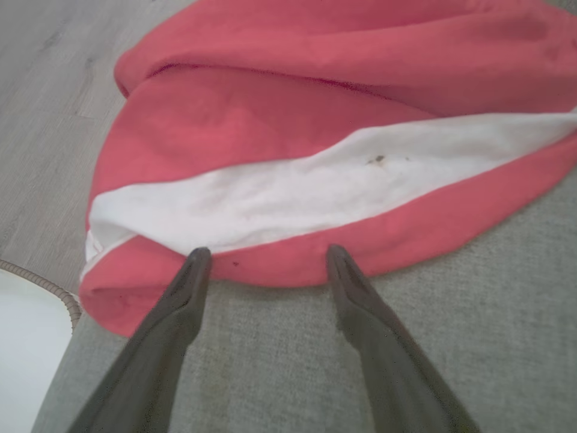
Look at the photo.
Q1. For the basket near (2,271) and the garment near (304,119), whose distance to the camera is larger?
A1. the basket

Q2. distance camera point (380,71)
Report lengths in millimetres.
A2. about 107 millimetres

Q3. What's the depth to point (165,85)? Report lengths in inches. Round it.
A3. about 4 inches

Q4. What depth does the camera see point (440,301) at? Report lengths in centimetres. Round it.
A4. about 10 centimetres

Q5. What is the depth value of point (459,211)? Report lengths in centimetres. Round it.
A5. about 11 centimetres

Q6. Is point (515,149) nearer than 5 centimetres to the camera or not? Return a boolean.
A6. false

